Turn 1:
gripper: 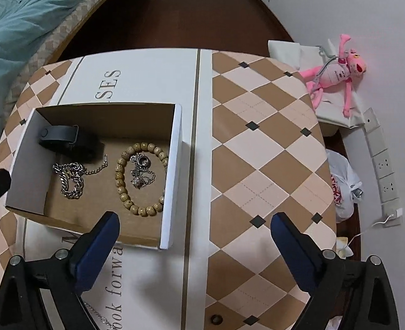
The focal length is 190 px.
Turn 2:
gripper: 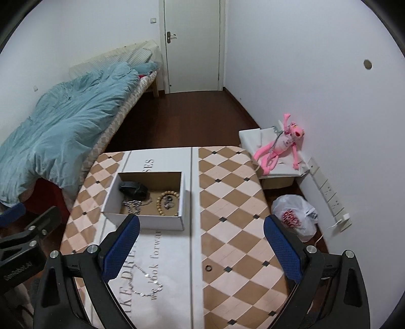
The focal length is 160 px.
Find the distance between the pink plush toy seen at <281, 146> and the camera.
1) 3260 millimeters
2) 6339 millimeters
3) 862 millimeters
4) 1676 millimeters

3) 862 millimeters

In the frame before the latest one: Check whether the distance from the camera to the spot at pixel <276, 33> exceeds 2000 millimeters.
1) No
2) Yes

1) No

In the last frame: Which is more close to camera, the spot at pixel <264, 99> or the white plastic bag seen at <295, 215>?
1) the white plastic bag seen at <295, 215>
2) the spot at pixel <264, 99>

1) the white plastic bag seen at <295, 215>

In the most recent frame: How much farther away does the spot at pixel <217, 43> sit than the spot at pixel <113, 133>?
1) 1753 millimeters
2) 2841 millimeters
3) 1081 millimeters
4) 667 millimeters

3) 1081 millimeters

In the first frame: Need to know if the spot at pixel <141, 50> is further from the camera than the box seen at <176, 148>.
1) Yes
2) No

1) Yes

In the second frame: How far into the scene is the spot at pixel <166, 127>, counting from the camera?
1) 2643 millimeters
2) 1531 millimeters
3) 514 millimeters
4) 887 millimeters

2) 1531 millimeters

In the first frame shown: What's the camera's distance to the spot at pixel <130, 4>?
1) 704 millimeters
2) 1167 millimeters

2) 1167 millimeters

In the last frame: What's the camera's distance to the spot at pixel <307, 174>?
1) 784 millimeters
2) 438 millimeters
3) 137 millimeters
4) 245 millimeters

1) 784 millimeters

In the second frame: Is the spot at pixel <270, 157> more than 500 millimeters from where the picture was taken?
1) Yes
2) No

1) Yes

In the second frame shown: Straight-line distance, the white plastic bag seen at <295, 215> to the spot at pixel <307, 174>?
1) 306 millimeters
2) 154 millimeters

1) 306 millimeters

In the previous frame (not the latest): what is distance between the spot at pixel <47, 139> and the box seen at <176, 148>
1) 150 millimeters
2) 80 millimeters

1) 150 millimeters

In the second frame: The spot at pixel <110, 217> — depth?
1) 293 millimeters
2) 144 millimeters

1) 293 millimeters

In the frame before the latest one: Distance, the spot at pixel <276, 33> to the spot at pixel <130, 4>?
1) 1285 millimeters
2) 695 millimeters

1) 1285 millimeters

